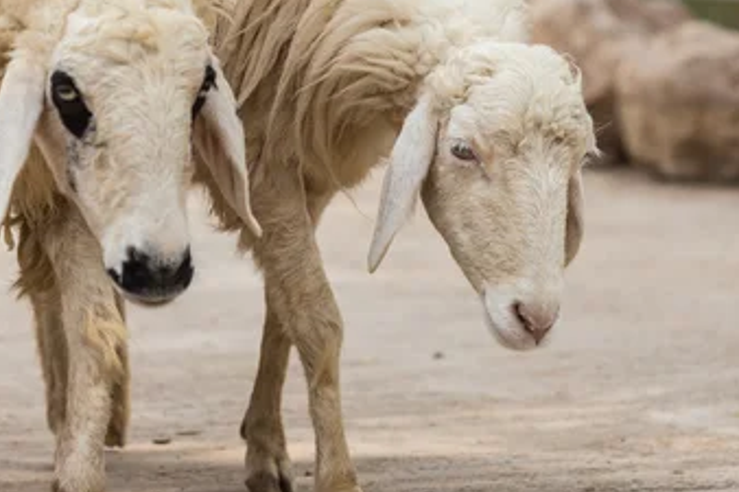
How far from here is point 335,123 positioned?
32.0 ft

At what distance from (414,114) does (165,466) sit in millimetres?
2044

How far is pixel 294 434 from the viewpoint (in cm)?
1174

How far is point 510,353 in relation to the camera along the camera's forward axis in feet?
44.1

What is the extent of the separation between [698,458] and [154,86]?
3002 millimetres

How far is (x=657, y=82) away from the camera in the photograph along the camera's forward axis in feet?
62.8

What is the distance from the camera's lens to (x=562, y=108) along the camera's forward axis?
8.96 metres

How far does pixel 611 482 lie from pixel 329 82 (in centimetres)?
140

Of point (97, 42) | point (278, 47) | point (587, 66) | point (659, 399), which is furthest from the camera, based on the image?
point (587, 66)

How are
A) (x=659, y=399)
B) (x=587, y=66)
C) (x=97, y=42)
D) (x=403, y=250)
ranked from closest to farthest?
1. (x=97, y=42)
2. (x=659, y=399)
3. (x=403, y=250)
4. (x=587, y=66)

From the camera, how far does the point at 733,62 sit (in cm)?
1892

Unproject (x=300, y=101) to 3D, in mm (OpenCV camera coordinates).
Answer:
(-142, -298, 9662)

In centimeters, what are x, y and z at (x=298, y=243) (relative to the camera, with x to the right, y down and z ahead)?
(-15, 0, 972)

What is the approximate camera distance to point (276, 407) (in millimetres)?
10699

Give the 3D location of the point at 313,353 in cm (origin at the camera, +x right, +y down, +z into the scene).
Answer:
(-11, 22, 963)

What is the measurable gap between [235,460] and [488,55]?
226 centimetres

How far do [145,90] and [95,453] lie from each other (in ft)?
2.93

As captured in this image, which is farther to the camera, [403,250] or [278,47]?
[403,250]

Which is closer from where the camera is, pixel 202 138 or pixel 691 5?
pixel 202 138

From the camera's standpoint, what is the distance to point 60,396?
36.0ft

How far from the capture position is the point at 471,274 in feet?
29.9

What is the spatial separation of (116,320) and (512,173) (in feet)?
2.66

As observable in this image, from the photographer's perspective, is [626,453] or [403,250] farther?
[403,250]
